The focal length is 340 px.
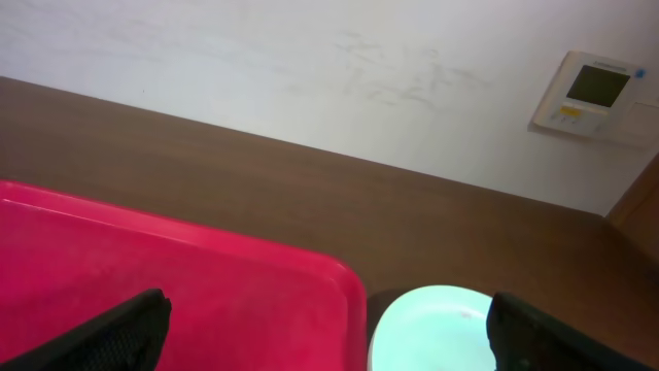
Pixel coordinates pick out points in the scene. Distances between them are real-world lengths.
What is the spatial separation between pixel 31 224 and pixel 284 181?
286 millimetres

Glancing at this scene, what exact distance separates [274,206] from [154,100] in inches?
13.57

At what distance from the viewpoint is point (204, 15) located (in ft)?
1.73

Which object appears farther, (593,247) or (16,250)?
(593,247)

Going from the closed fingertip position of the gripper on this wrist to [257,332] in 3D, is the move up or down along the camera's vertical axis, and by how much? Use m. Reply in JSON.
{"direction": "down", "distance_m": 0.086}

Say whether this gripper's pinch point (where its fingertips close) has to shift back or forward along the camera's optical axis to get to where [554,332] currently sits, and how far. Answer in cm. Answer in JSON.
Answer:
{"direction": "back", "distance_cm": 2.6}

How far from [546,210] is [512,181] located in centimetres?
7.8

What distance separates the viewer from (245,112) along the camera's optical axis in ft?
1.97

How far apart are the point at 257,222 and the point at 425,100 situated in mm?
357

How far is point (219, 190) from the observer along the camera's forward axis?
43.9 centimetres

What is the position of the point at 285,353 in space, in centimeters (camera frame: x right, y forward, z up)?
(-3.2, 26.2, -13.3)

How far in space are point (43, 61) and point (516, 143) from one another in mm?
850

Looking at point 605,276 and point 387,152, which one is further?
point 387,152

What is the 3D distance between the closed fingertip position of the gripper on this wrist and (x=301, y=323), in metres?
0.21

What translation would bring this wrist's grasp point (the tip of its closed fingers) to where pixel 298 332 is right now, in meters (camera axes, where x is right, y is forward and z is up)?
(-0.024, 0.186, -0.090)

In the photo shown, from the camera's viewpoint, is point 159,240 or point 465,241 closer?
point 159,240

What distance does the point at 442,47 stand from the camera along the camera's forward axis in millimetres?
528

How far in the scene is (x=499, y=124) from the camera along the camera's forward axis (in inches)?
22.99

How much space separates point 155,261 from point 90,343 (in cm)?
27.4

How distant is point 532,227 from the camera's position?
1.798 feet

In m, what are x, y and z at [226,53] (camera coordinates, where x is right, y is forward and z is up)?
(-0.167, 0.551, 0.217)

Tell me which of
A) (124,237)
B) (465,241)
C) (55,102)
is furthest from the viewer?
(55,102)

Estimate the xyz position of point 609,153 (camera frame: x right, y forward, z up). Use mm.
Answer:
(514, 601, 57)

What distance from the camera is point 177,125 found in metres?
0.58

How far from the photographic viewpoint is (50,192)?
0.34 metres

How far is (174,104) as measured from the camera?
1.975 feet

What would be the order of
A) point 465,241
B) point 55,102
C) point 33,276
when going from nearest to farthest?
point 33,276
point 465,241
point 55,102
